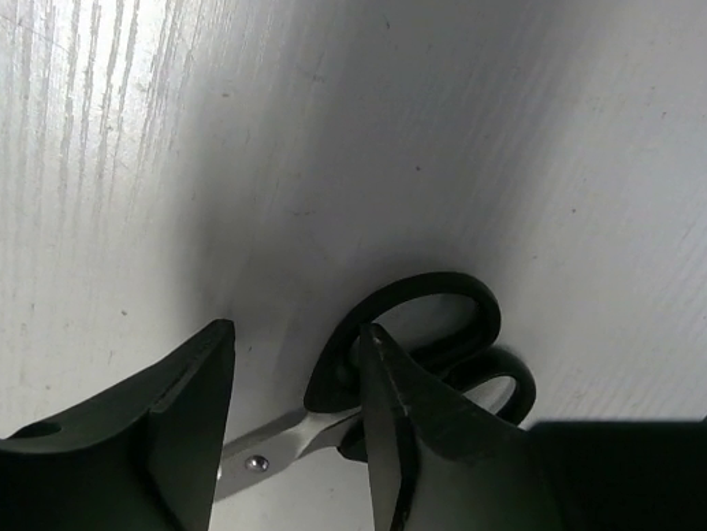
<question>From this vantage point, how far off is the spot at pixel (118, 470)?
a: 3.6 centimetres b: 7.0 centimetres</question>
<answer>b</answer>
<question>I'd like the distance from the camera to the spot at pixel (557, 132).
a: 13.7 centimetres b: 20.4 centimetres c: 9.2 centimetres</question>
<answer>a</answer>
<question>Tell me how far it is between the spot at pixel (461, 26) and the spot at pixel (111, 132).
a: 8.3 centimetres b: 17.0 centimetres c: 34.8 centimetres d: 71.3 centimetres</question>
<answer>a</answer>
<question>How far does the camera sit from the spot at pixel (461, 26)?
a: 12.2 centimetres b: 22.6 centimetres</question>
<answer>a</answer>
<question>Could you estimate how far the spot at pixel (613, 96) is from the camera?
a: 13.5 centimetres b: 8.7 centimetres c: 3.5 centimetres d: 5.5 centimetres</question>
<answer>a</answer>
<question>Give an estimate of the distance between the spot at pixel (118, 470) and the spot at pixel (544, 104).
a: 8.6 centimetres b: 12.1 centimetres</question>
<answer>b</answer>
